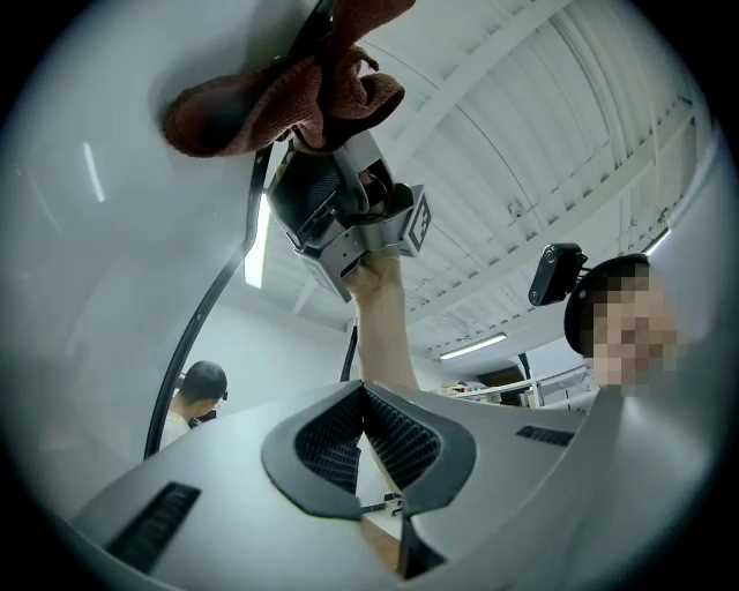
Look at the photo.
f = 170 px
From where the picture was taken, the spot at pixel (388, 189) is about 0.5 feet away.
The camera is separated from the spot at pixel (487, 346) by 10.2 feet.
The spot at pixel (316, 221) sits 0.6 feet from the camera.
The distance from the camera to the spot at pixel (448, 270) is 5.9 feet.
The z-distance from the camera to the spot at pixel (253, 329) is 6.7 feet.
